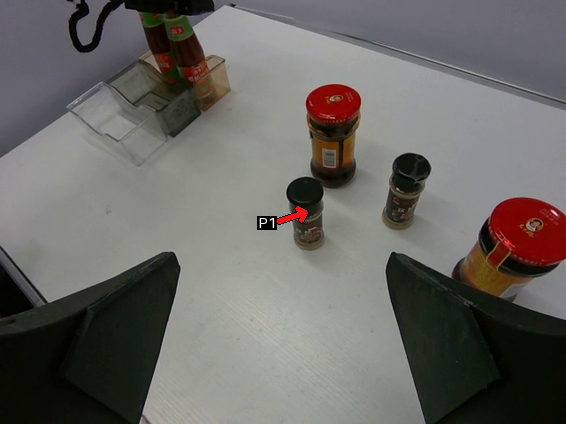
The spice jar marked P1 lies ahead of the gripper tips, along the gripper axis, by 17 centimetres.
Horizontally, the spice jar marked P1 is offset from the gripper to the right.
